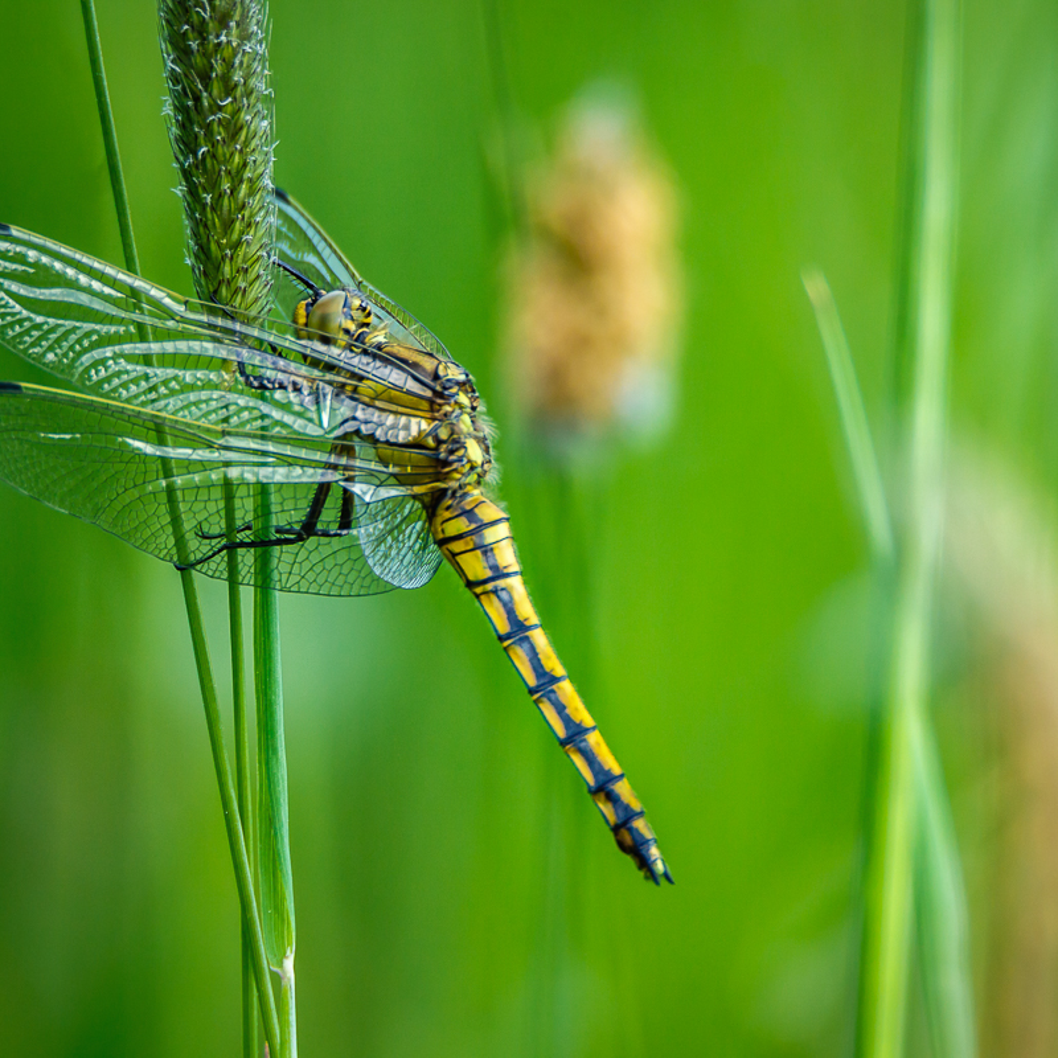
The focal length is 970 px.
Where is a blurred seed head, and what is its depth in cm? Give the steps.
Pixel: (595, 283)
Opposite edges: (586, 445), (609, 93)
Span in the image = √((609 − 586)² + (445 − 93)²) = 353 px
Physical span ≈ 4.1 cm
Depth = focal length × physical span / span in the image = 970 × 4.1 / 353 = 11.3 cm
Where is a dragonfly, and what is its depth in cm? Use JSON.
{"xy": [259, 438], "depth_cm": 7.2}
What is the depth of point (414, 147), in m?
0.135
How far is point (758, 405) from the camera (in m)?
0.157
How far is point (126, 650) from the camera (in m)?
0.108
